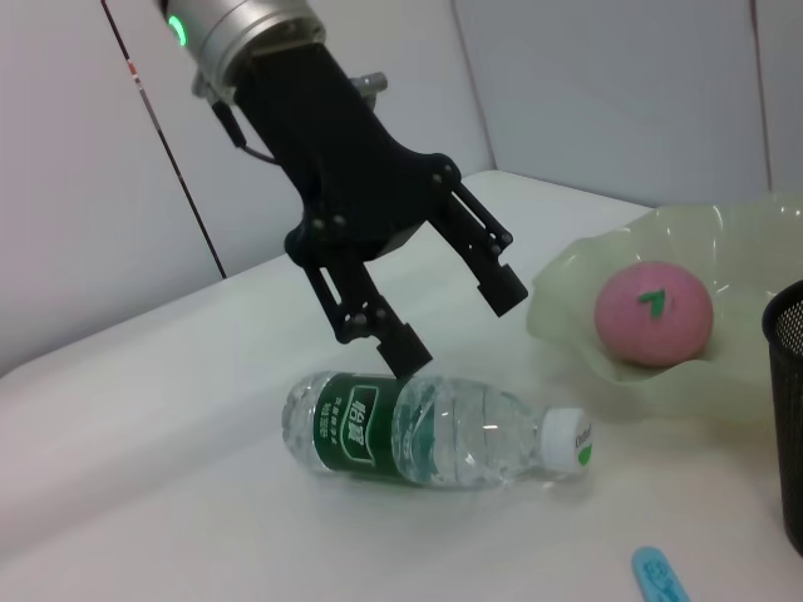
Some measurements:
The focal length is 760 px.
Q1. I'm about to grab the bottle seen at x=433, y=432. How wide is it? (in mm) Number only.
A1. 58

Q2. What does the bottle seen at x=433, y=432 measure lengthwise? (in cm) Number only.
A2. 17.8

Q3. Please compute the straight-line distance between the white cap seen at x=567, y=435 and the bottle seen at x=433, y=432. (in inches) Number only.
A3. 2.8

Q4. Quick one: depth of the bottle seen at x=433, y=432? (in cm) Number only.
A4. 40.0

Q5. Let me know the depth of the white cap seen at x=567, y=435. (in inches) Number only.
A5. 14.6

